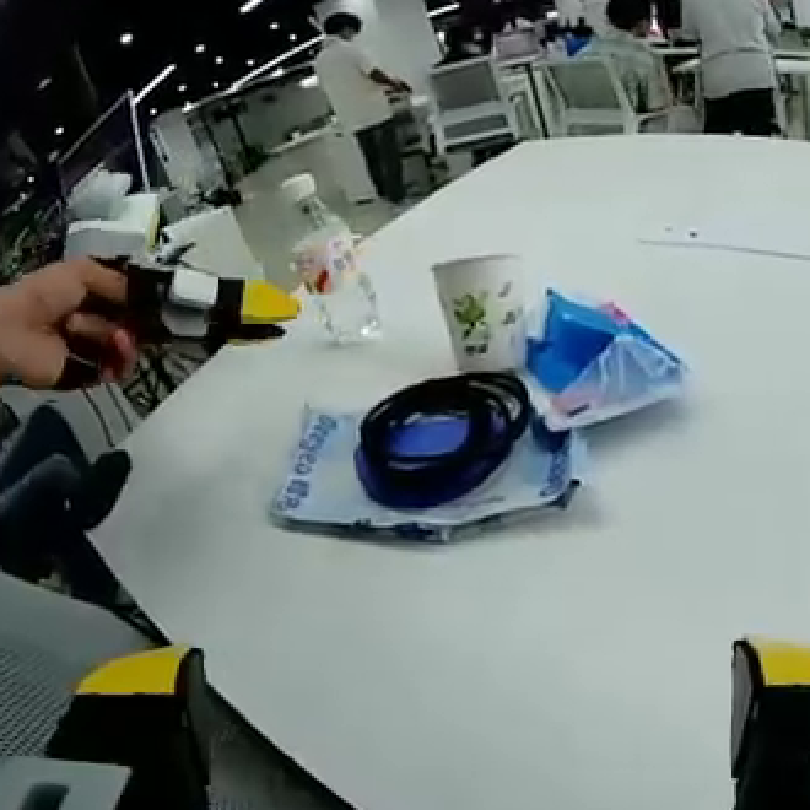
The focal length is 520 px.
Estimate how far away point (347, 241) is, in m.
0.456
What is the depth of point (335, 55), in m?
2.604
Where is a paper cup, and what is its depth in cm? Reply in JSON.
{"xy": [479, 288], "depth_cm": 33.9}
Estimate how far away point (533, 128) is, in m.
2.800
